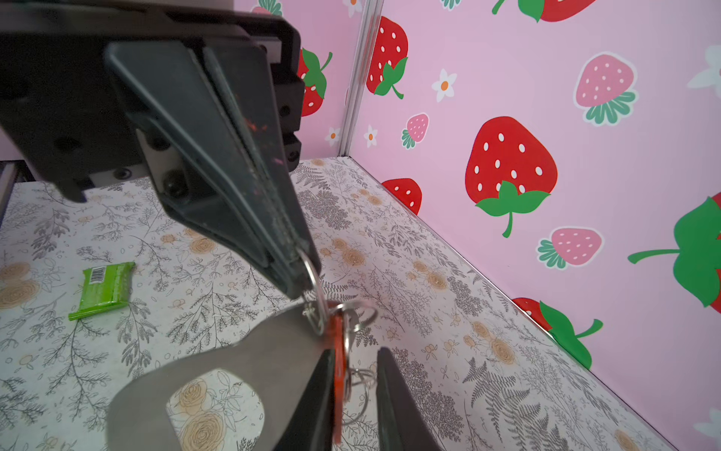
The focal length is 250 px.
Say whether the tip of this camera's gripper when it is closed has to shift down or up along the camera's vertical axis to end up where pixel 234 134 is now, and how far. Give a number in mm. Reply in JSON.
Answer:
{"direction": "up", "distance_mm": 74}

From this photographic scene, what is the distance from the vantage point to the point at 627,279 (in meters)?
0.40

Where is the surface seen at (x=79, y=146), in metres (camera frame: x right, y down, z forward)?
(-0.100, -0.024, 0.090)

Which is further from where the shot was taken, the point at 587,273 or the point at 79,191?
the point at 587,273

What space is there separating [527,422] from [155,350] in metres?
0.49

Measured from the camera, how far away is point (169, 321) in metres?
0.33

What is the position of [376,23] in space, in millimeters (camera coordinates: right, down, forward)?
(55, -504, 693)

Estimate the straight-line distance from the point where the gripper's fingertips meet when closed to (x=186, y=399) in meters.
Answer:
0.29

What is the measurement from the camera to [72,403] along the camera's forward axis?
25.0 cm

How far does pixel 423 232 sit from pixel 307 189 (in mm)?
307

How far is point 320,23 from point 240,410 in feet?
2.46

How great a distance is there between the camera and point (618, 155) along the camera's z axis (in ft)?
1.26

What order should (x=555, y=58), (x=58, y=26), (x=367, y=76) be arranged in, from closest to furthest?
1. (x=58, y=26)
2. (x=555, y=58)
3. (x=367, y=76)

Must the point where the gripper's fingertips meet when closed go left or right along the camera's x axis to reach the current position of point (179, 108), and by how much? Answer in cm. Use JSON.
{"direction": "left", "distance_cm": 4.8}

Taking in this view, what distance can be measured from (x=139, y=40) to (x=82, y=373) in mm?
364

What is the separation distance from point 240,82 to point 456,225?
607 mm

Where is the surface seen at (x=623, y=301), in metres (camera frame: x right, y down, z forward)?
(0.432, 0.125, 0.407)

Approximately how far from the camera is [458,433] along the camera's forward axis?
312 millimetres

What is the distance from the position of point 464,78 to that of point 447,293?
0.43 meters

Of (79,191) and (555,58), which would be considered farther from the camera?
(555,58)

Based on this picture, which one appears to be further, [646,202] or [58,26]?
[646,202]

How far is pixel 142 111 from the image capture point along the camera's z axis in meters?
0.08

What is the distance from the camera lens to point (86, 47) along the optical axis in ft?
0.22

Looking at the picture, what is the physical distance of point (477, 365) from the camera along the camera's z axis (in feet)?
1.27

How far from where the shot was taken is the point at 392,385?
0.07 metres

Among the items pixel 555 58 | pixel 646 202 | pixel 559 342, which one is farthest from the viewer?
pixel 559 342

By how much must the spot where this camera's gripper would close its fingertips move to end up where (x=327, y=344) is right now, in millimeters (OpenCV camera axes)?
(-32, 85, 197)
